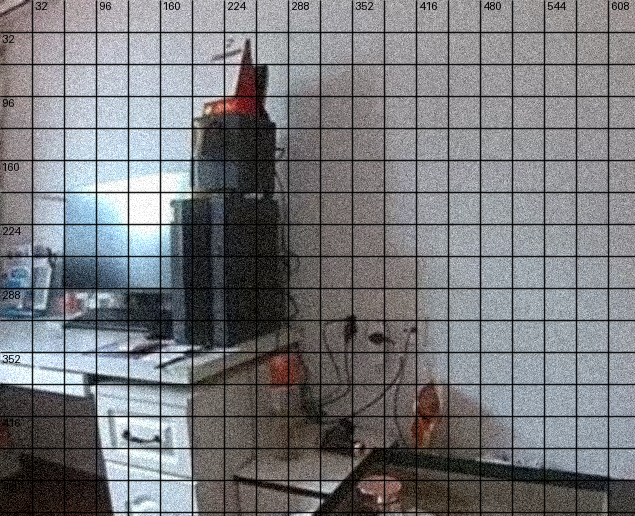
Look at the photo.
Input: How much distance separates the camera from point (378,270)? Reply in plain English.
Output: Depth: 1.59 m.
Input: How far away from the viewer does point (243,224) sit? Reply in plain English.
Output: 1.47 m or so.
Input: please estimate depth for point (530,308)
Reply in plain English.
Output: The camera is 1.43 m from point (530,308).
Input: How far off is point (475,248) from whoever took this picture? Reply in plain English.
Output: It's 1.49 m away.
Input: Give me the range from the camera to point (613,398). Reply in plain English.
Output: I'd estimate 1.33 m.
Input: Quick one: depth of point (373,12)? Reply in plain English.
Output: That's 1.60 m.
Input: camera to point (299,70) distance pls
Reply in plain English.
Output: Its depth is about 1.69 m.
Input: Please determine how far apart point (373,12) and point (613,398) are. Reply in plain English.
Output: Somewhere around 1.24 m.
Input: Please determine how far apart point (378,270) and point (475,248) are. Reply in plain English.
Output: That's roughly 0.27 m.
